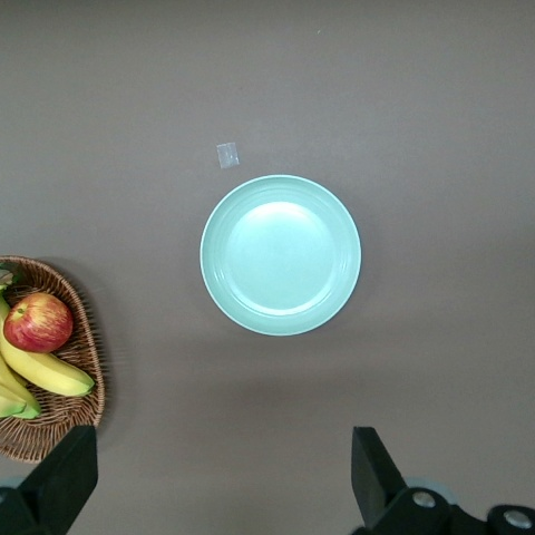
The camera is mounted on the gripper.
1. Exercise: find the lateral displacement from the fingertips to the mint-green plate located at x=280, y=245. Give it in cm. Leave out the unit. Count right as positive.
4.4
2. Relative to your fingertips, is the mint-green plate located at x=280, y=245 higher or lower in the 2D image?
higher
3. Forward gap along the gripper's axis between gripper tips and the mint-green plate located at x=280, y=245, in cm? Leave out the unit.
39.0
